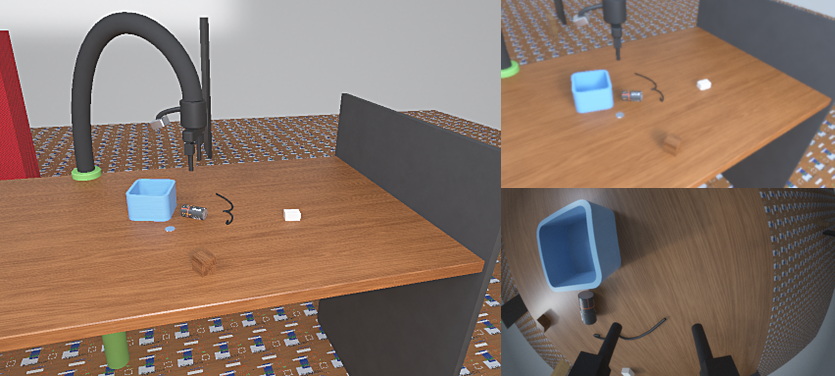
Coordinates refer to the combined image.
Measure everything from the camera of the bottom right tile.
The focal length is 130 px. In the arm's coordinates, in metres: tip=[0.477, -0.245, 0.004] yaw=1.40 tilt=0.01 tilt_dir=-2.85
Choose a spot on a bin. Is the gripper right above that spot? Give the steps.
Bin: pixel (574, 248)
Where the gripper would land: (659, 291)
Offset right in the image: about -0.156 m
Offset up in the image: about 0.084 m
Image right, in the arm's axes = (cos(yaw), sin(yaw)) = (cos(1.40), sin(1.40)) = (0.170, 0.985)
Image up, in the arm's axes = (-sin(yaw), cos(yaw)) = (-0.985, 0.170)
Move = offset right * image right + offset up * image up = -0.156 * (0.170, 0.985) + 0.084 * (-0.985, 0.170) = (-0.109, -0.139) m
Goal = tip + move = (0.477, -0.245) + (-0.109, -0.139) = (0.368, -0.384) m
Length of the move = sqrt((-0.109)^2 + (-0.139)^2) = 0.177 m
Lined up (within 0.02 m)? 0.177 >= 0.02, so no
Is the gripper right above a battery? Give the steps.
Battery: pixel (587, 307)
Where the gripper would land: (659, 291)
Offset right in the image: about -0.132 m
Offset up in the image: about -0.020 m
Image right, in the arm's axes = (cos(yaw), sin(yaw)) = (cos(1.40), sin(1.40)) = (0.170, 0.985)
Image up, in the arm's axes = (-sin(yaw), cos(yaw)) = (-0.985, 0.170)
Move = offset right * image right + offset up * image up = -0.132 * (0.170, 0.985) + (-0.020) * (-0.985, 0.170) = (-0.003, -0.133) m
Goal = tip + move = (0.477, -0.245) + (-0.003, -0.133) = (0.474, -0.378) m
Length of the move = sqrt((-0.003)^2 + (-0.133)^2) = 0.133 m
Lined up (within 0.02 m)? 0.133 >= 0.02, so no
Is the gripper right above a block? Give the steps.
Block: pixel (627, 372)
Where the gripper would land: (659, 291)
Offset right in the image: about -0.105 m
Offset up in the image: about -0.264 m
Image right, in the arm's axes = (cos(yaw), sin(yaw)) = (cos(1.40), sin(1.40)) = (0.170, 0.985)
Image up, in the arm's axes = (-sin(yaw), cos(yaw)) = (-0.985, 0.170)
Move = offset right * image right + offset up * image up = -0.105 * (0.170, 0.985) + (-0.264) * (-0.985, 0.170) = (0.242, -0.148) m
Goal = tip + move = (0.477, -0.245) + (0.242, -0.148) = (0.719, -0.393) m
Length of the move = sqrt(0.242^2 + (-0.148)^2) = 0.284 m
Lined up (within 0.02 m)? 0.284 >= 0.02, so no
